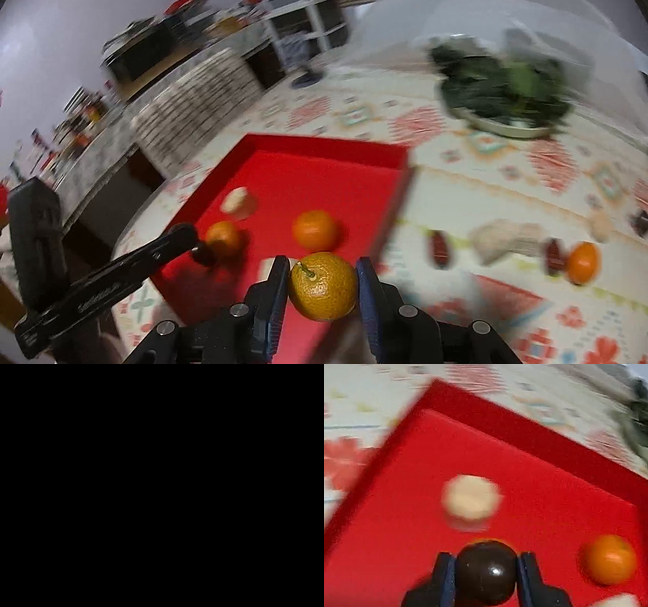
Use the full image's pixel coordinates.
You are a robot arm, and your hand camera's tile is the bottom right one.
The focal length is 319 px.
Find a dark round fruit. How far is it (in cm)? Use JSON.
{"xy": [486, 585], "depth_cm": 11.2}
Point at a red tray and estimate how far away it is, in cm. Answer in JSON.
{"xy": [540, 459], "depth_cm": 28.9}
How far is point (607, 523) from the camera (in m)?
0.267
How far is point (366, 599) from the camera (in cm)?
14.8
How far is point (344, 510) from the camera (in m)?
0.158
